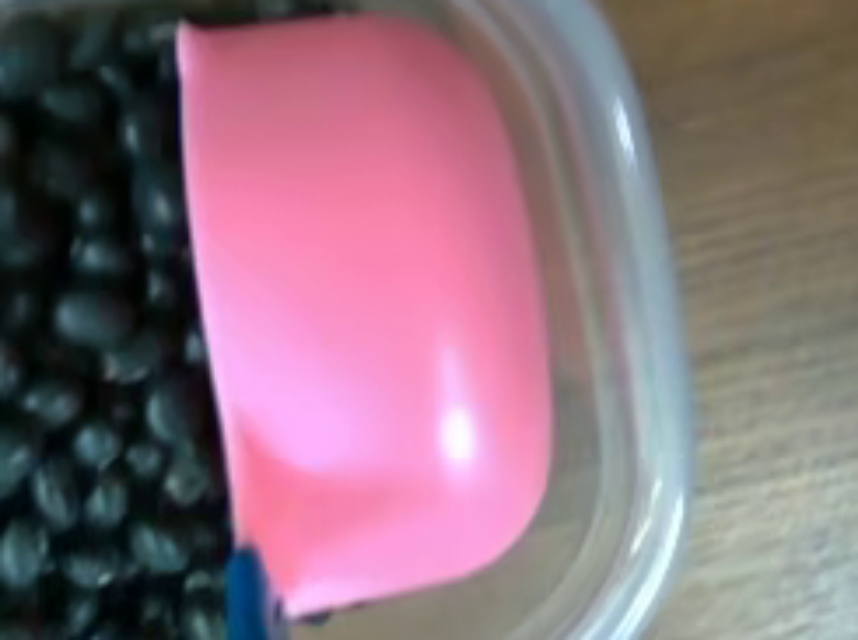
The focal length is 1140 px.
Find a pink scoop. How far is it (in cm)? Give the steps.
Location: (348, 159)
Opposite edges: (330, 19), (412, 590)
Size in pixels = sqrt((412 - 330)^2 + (590 - 19)^2) = 577 px
Actual size ≈ 6.9 cm
Distance from the camera = focal length * actual size / size in pixels = 1140 * 6.9 / 577 = 13.6 cm
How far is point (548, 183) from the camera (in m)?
0.133
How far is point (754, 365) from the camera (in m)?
0.217
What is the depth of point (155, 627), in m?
0.165
